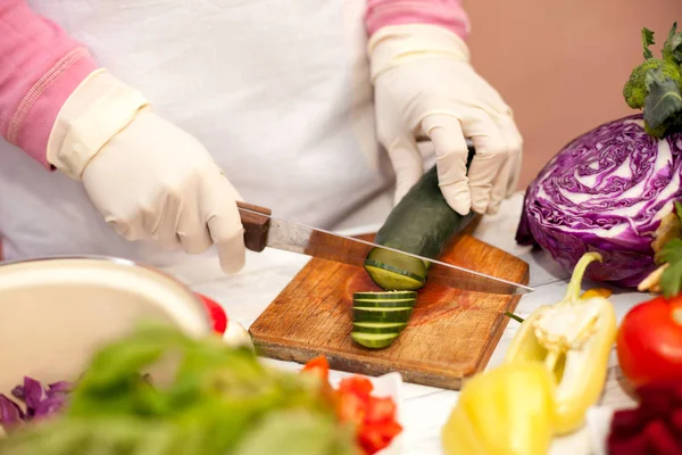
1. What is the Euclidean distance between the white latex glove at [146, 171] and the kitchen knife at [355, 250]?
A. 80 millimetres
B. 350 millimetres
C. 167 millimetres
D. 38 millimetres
C. 167 millimetres
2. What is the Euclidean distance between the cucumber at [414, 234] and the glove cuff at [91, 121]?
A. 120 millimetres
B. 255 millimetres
B. 255 millimetres
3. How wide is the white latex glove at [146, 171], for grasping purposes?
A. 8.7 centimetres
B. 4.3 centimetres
A. 8.7 centimetres
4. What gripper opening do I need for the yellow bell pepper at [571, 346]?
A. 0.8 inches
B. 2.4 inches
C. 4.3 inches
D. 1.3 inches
B. 2.4 inches
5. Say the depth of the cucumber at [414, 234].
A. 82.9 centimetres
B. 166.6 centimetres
A. 82.9 centimetres
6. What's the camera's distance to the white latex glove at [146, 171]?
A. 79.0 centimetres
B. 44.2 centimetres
A. 79.0 centimetres
